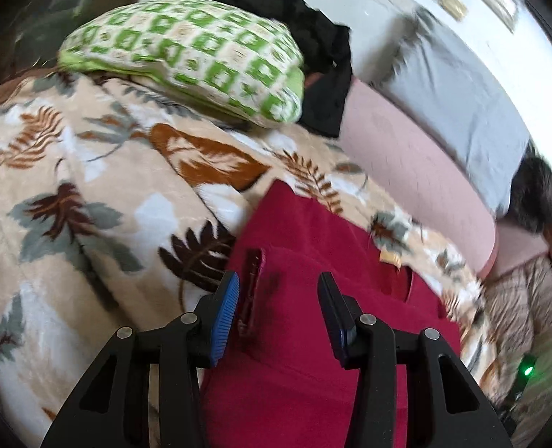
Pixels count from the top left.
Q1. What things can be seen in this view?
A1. In view are a dark red garment, leaf-print bedding, a green and white patterned pillow or cushion, some black fabric, a pink fabric item and the black gripper.

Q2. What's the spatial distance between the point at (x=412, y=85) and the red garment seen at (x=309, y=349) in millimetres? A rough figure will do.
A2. 593 mm

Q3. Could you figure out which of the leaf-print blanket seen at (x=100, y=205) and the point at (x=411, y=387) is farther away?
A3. The leaf-print blanket seen at (x=100, y=205)

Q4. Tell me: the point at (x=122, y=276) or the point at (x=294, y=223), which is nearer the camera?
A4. The point at (x=122, y=276)

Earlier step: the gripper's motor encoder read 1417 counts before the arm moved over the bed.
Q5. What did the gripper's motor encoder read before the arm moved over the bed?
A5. The gripper's motor encoder read 1417 counts.

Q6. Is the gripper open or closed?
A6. The gripper is open, with a gap between its black fingers.

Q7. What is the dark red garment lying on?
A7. It is lying on a cream fabric printed with leaves.

